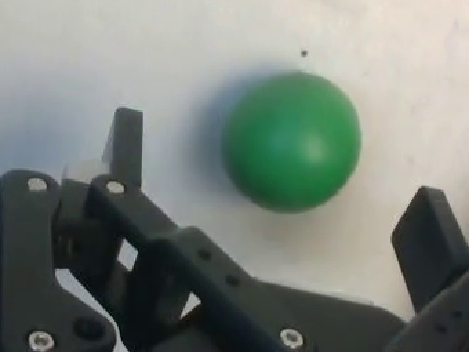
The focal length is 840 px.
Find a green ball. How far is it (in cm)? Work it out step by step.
Position in the image: (290, 135)
Opposite edges: (242, 191), (341, 93)
Apparent span = sqrt((341 - 242)**2 + (191 - 93)**2) = 139 px
Actual span ~ 4.2 cm
Distance from the camera = focal length * actual span / apparent span = 840 * 4.2 / 139 = 25.4 cm
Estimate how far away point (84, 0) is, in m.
0.269
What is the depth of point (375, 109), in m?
0.288
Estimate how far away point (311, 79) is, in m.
0.260
